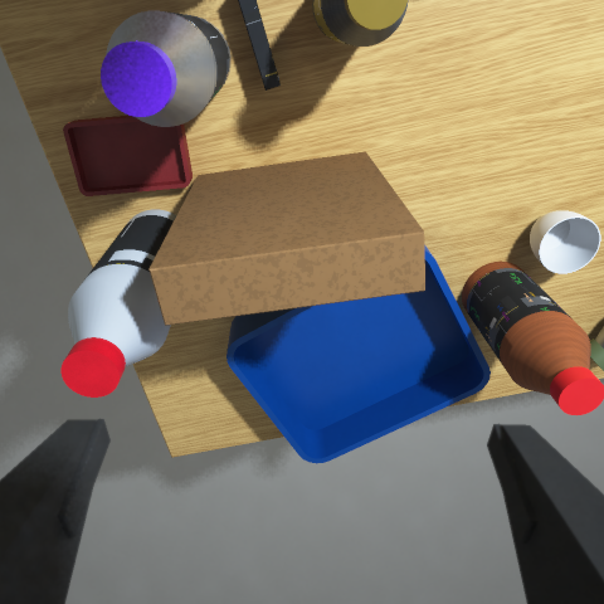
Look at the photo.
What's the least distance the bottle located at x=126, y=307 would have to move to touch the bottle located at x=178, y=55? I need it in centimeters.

9

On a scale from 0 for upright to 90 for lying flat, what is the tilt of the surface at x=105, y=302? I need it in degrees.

25

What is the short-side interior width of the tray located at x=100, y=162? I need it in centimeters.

5

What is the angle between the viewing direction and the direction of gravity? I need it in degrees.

27

